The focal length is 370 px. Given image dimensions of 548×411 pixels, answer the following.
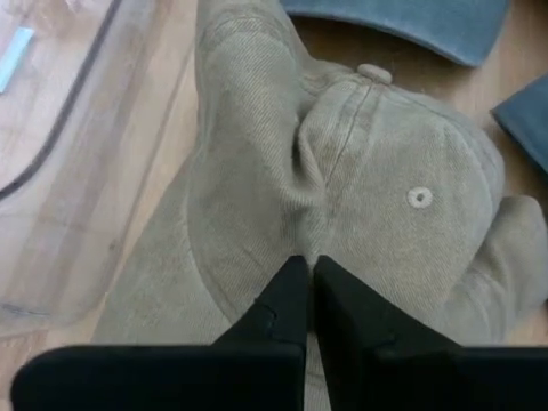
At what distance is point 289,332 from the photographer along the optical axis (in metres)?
0.061

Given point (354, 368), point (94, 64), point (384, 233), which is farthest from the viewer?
point (94, 64)

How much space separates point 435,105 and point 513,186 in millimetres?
71

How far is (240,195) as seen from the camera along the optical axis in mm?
121

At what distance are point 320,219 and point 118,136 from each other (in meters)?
0.109

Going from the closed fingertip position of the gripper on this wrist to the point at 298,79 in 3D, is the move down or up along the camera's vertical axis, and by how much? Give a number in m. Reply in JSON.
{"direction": "up", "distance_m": 0.067}

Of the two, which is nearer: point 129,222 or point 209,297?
point 209,297

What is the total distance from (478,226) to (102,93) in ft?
0.556

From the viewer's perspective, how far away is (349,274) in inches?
3.50

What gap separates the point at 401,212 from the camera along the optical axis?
0.376 ft

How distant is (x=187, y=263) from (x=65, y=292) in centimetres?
6.3

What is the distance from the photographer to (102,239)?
0.514ft

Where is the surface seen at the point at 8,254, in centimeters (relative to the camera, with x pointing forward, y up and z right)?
(15.2, -2.0, -11.2)

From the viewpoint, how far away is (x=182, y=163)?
0.549 feet

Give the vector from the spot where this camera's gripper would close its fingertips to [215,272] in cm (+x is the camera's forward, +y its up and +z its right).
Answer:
(1.3, -0.3, -2.9)

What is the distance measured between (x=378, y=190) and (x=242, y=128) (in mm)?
48

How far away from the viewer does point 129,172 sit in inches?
6.52

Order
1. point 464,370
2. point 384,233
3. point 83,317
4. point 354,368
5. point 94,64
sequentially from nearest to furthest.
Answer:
point 464,370 < point 354,368 < point 384,233 < point 83,317 < point 94,64

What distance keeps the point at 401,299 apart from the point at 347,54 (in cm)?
13.1

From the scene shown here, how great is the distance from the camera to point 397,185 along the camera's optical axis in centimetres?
11.7

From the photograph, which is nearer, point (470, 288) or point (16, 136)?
point (470, 288)

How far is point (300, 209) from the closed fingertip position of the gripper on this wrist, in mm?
18

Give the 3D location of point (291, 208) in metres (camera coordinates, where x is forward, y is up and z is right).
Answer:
(0.112, -0.001, 0.005)

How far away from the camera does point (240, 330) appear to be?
62mm

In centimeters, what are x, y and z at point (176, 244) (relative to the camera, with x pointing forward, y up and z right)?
(13.0, -1.4, -3.5)

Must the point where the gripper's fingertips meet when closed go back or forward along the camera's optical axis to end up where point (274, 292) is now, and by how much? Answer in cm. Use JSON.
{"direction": "back", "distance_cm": 3.1}

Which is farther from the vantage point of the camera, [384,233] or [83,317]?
[83,317]
